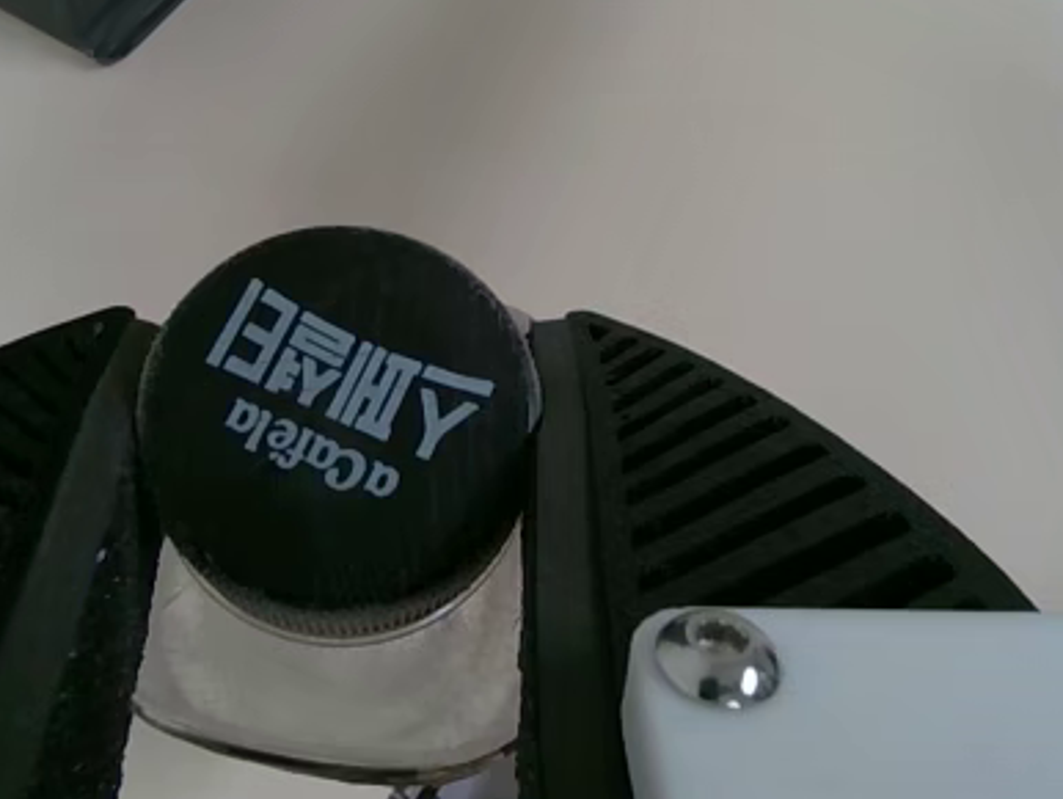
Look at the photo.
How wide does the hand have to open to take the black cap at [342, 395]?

1.5 in

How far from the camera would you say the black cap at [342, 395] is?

4.1 in

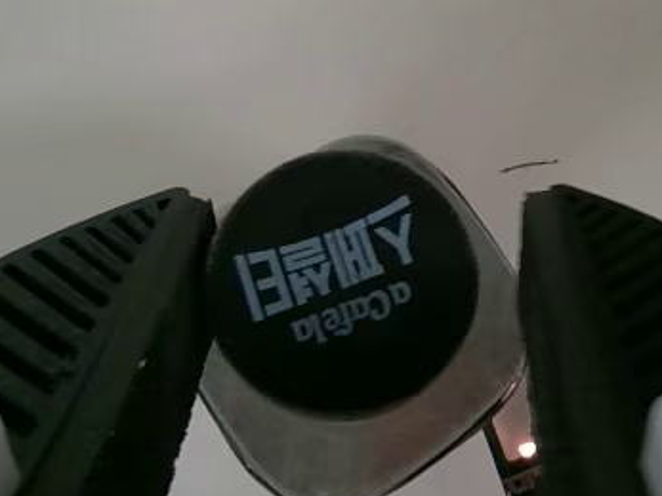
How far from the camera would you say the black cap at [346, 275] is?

4.1 in

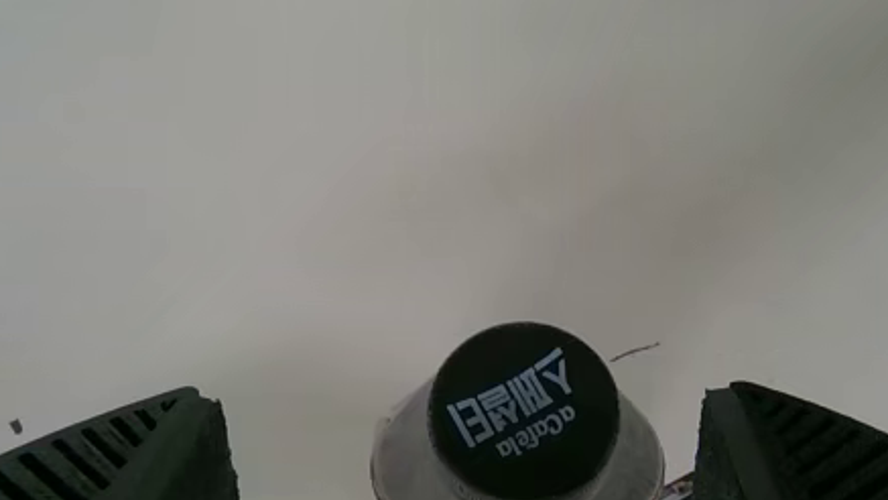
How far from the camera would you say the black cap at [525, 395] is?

6.3 in

